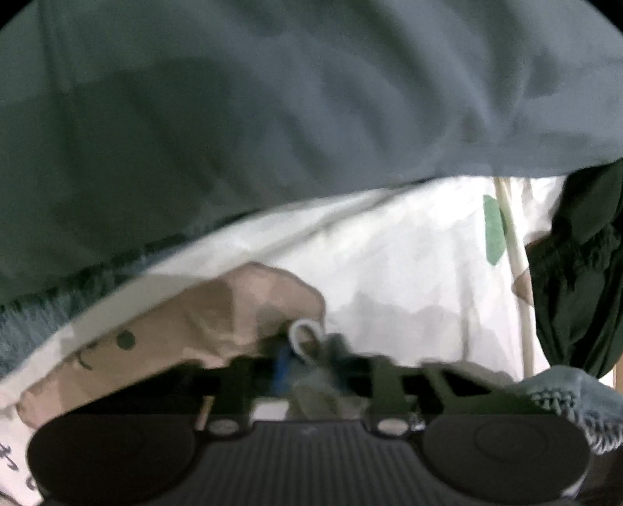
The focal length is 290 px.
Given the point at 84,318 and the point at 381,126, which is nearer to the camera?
the point at 381,126

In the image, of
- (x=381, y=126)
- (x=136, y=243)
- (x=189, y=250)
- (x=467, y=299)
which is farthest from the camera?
(x=467, y=299)

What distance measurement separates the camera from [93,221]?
0.262 feet

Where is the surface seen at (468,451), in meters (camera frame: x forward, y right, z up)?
(0.048, 0.035, -0.039)

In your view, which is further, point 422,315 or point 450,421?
point 422,315

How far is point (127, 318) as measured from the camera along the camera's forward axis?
12.5cm

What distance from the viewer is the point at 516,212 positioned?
19.1 centimetres

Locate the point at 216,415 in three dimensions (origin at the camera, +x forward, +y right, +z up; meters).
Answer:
(0.066, -0.024, -0.036)

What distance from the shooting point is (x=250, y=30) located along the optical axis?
47mm

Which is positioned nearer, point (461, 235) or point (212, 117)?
point (212, 117)

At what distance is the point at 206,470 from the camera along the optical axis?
0.05 metres

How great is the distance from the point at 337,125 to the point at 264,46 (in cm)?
3.6

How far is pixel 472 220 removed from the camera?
188 millimetres

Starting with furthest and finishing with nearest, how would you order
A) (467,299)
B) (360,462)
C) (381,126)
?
1. (467,299)
2. (381,126)
3. (360,462)

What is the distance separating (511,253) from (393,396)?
188mm

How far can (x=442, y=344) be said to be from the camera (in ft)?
0.58

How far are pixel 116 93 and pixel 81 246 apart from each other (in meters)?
0.07

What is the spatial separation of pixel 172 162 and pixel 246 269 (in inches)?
3.13

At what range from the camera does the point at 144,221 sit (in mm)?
96

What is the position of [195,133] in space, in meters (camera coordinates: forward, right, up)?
(0.067, -0.031, 0.038)

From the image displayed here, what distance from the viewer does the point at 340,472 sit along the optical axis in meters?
0.05

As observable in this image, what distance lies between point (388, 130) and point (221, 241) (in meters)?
0.10

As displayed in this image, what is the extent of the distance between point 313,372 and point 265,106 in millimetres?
117
